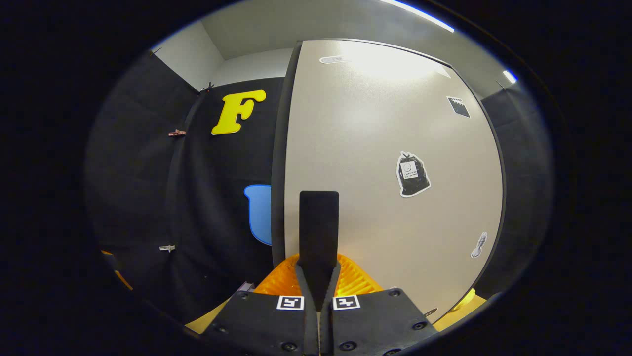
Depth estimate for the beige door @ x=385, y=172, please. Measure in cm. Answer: approx. 15.1 cm
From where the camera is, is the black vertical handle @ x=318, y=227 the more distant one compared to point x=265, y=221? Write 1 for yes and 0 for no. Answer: 0
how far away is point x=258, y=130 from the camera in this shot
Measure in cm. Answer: approx. 64.9 cm
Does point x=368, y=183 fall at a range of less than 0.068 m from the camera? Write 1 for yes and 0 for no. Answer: 0
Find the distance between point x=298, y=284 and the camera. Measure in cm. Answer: approx. 8.3 cm
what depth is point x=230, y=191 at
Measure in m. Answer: approx. 0.621 m
